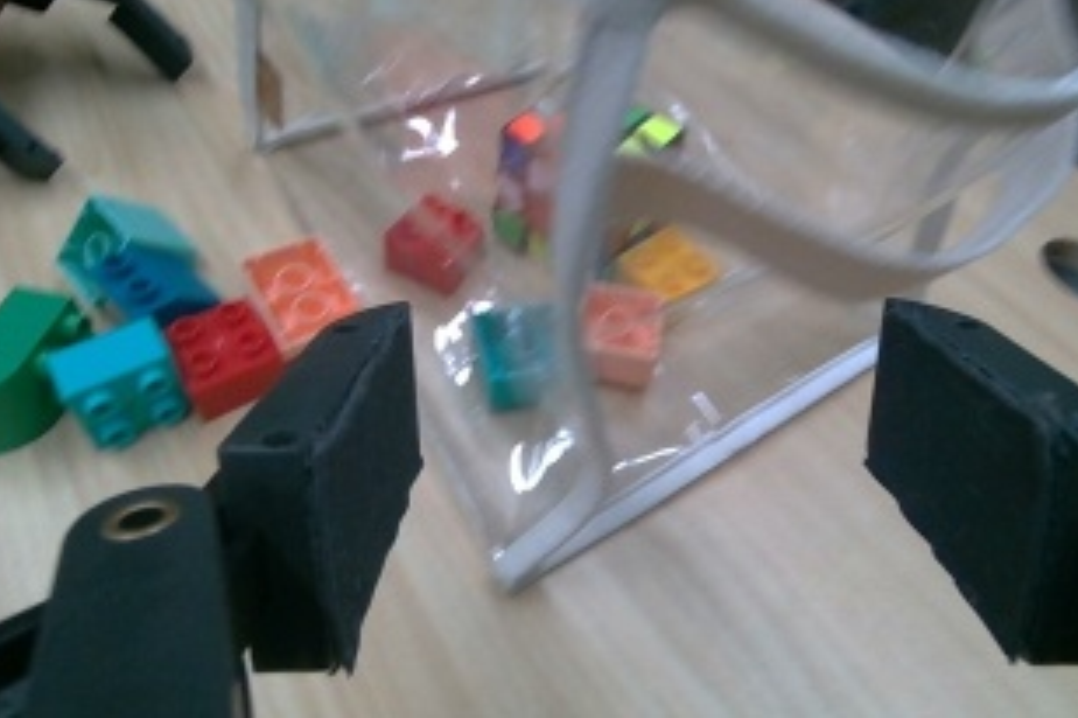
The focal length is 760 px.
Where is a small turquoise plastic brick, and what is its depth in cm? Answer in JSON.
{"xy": [113, 376], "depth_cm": 23.6}
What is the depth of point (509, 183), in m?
0.316
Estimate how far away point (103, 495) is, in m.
0.242
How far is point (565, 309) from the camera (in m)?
0.143
